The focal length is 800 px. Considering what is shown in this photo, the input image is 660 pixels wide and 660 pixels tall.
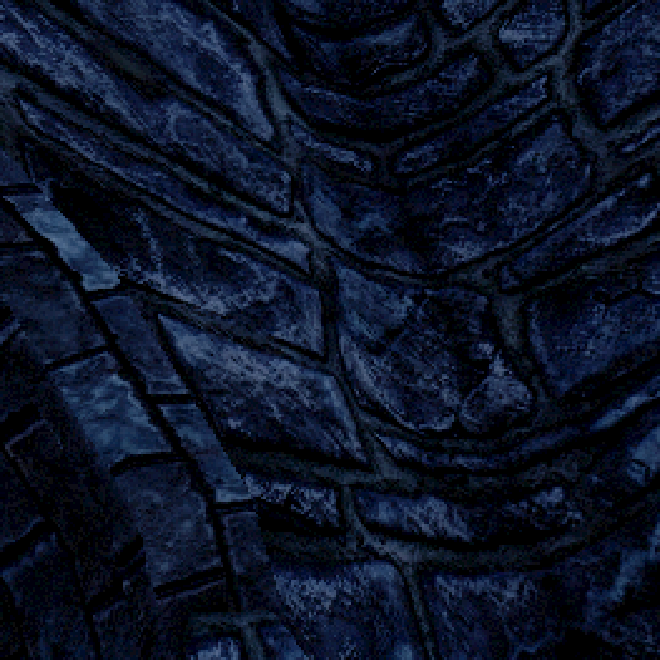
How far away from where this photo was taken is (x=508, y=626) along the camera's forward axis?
7.48 feet

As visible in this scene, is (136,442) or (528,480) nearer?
(136,442)

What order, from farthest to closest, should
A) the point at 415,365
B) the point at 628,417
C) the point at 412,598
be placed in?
the point at 415,365 → the point at 628,417 → the point at 412,598

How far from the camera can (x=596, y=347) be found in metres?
2.71

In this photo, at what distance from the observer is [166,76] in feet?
8.58

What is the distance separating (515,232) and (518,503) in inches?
42.2

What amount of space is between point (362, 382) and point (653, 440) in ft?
3.19

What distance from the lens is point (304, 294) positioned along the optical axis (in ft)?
8.27

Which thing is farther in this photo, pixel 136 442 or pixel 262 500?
pixel 262 500

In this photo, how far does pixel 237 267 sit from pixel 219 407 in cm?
53

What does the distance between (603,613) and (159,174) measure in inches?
71.3

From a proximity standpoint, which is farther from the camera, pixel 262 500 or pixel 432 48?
pixel 432 48

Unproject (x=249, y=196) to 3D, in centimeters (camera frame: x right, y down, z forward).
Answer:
(-21, -39, 260)

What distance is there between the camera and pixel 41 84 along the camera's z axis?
6.94 feet

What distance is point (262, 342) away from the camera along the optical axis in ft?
7.22

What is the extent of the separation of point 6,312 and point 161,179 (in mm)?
868

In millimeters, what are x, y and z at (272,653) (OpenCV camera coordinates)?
(-94, 575, 1426)

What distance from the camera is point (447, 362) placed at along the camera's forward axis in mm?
2866

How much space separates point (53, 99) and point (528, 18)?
2.02 m

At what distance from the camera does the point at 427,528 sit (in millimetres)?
2305

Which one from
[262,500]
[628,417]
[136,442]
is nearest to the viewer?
[136,442]

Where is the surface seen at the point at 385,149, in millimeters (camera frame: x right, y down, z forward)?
(260, -746, 3479)

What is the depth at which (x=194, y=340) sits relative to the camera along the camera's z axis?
6.54 ft
